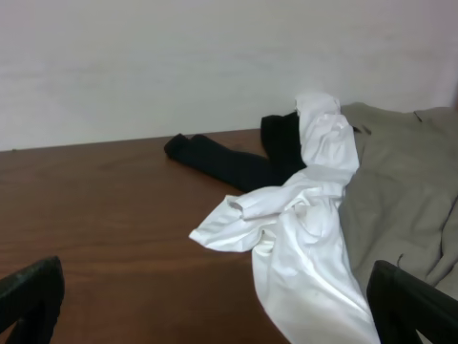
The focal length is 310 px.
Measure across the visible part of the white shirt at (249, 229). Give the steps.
Actual span ≈ 16.5 cm
Edges: (189, 236), (339, 219)
Span in pixels = √((339 − 189)² + (236 − 219)²) = 151 px
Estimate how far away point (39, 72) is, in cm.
53.5
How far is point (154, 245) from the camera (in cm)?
35.2
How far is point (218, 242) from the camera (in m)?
0.344
